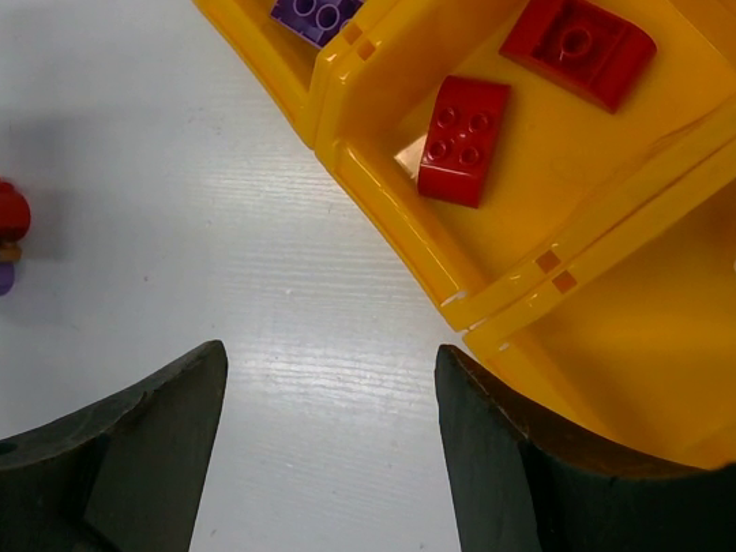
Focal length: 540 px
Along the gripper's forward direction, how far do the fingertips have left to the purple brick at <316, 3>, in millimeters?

209 mm

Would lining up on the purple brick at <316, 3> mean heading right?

no

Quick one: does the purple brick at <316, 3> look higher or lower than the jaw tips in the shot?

higher

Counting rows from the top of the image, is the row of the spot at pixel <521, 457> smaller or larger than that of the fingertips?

larger

